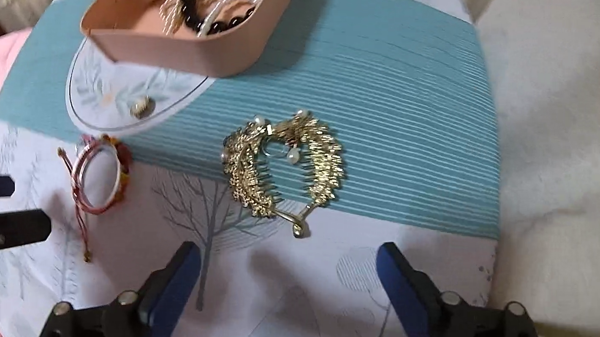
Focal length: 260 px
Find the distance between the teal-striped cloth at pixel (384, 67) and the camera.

7.1 inches

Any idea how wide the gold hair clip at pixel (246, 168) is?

2.9 inches

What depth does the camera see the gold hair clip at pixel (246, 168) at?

6.3 inches

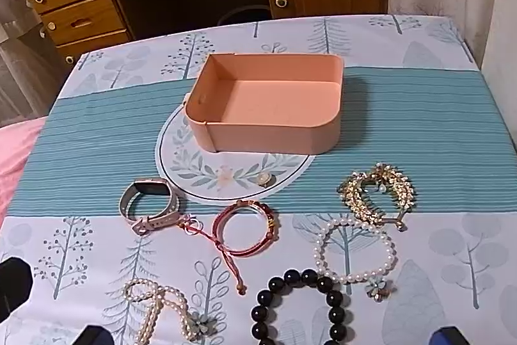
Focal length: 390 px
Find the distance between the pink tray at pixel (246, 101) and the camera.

19.2 inches

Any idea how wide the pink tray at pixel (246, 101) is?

7.3 inches

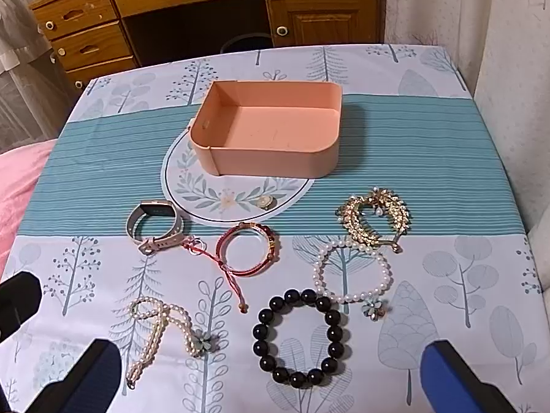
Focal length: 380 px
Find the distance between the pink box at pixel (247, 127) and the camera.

19.1 inches

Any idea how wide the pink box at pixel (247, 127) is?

7.4 inches

